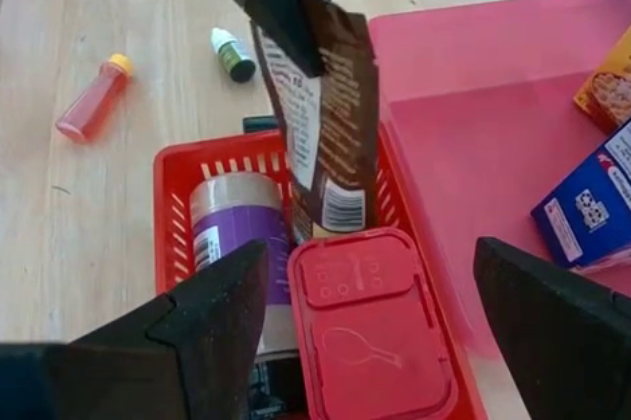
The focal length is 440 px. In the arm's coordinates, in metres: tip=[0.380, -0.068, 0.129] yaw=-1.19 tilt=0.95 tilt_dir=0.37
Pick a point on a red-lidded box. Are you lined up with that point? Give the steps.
Red-lidded box: pixel (357, 320)
Spot straight below the gripper: (356, 309)
Gap right in the image ≈ 0.000 m
Gap up in the image ≈ -0.003 m
Image right, in the arm's axes = (cos(yaw), sin(yaw)) = (cos(-1.19), sin(-1.19)) = (0.372, -0.928)
Image up, in the arm's axes = (-sin(yaw), cos(yaw)) = (0.928, 0.372)
Move = gap right × image right + gap up × image up = 0.000 × (0.372, -0.928) + (-0.003) × (0.928, 0.372) = (-0.003, -0.001) m
Target = tip + move = (0.380, -0.068) + (-0.003, -0.001) = (0.377, -0.069) m
Length of the move = √((-0.003)² + (-0.001)²) = 0.003 m
Lined up (within 0.02 m)? 0.003 < 0.02, so yes
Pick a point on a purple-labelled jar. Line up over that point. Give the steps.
Purple-labelled jar: pixel (228, 226)
Spot straight below the gripper: (356, 309)
Gap right in the image ≈ -0.055 m
Gap up in the image ≈ 0.048 m
Image right, in the arm's axes = (cos(yaw), sin(yaw)) = (cos(-1.19), sin(-1.19)) = (0.372, -0.928)
Image up, in the arm's axes = (-sin(yaw), cos(yaw)) = (0.928, 0.372)
Move = gap right × image right + gap up × image up = -0.055 × (0.372, -0.928) + 0.048 × (0.928, 0.372) = (0.024, 0.069) m
Target = tip + move = (0.380, -0.068) + (0.024, 0.069) = (0.404, 0.001) m
Length of the move = √(0.024² + 0.069²) = 0.073 m
Lined up to begin with (within 0.02 m)? 0.073 ≥ 0.02, so no
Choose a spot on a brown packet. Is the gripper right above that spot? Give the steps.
Brown packet: pixel (324, 125)
Spot straight below the gripper: (356, 309)
Gap right in the image ≈ -0.012 m
Gap up in the image ≈ 0.060 m
Image right, in the arm's axes = (cos(yaw), sin(yaw)) = (cos(-1.19), sin(-1.19)) = (0.372, -0.928)
Image up, in the arm's axes = (-sin(yaw), cos(yaw)) = (0.928, 0.372)
Move = gap right × image right + gap up × image up = -0.012 × (0.372, -0.928) + 0.060 × (0.928, 0.372) = (0.051, 0.033) m
Target = tip + move = (0.380, -0.068) + (0.051, 0.033) = (0.431, -0.035) m
Length of the move = √(0.051² + 0.033²) = 0.061 m
Lined up (within 0.02 m)? 0.061 ≥ 0.02, so no
